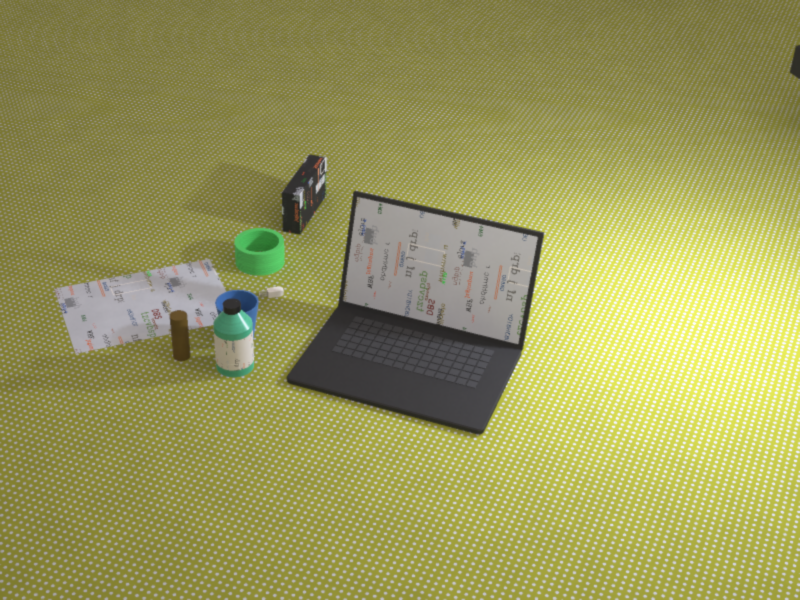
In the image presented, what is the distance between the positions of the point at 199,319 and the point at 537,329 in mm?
614

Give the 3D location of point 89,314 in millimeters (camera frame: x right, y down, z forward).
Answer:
(-563, 26, 2267)

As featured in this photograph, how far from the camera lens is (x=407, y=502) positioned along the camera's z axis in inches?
74.90

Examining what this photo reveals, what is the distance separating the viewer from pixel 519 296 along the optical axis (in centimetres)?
217.9

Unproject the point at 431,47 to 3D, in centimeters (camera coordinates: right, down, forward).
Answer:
(8.2, -66.0, 326.9)

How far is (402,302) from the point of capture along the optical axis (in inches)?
88.73

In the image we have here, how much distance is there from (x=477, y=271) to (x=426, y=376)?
0.691ft

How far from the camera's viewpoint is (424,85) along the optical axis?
3083 millimetres

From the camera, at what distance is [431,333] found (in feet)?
7.328

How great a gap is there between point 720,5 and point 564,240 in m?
1.398

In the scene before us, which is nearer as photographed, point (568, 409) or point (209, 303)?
point (568, 409)

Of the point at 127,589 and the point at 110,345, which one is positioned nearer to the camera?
the point at 127,589

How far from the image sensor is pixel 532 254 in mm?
2153

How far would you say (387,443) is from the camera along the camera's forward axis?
79.12 inches

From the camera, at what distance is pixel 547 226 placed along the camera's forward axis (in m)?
2.564

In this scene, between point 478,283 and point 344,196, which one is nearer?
point 478,283

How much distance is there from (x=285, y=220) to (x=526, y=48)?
1088 millimetres

